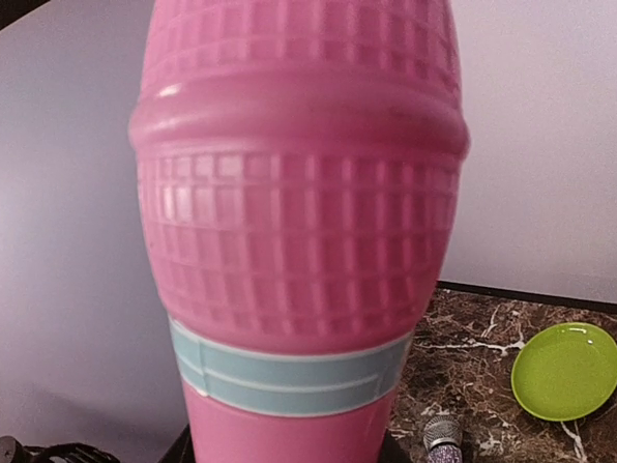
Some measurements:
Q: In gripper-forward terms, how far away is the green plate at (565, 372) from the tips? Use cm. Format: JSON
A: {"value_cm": 16.9}
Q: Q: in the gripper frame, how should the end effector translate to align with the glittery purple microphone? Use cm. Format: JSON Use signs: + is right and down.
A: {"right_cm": 18.9, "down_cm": 25.7}
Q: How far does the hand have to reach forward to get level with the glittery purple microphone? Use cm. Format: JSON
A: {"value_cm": 15.9}
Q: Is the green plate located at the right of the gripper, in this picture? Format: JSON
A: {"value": true}
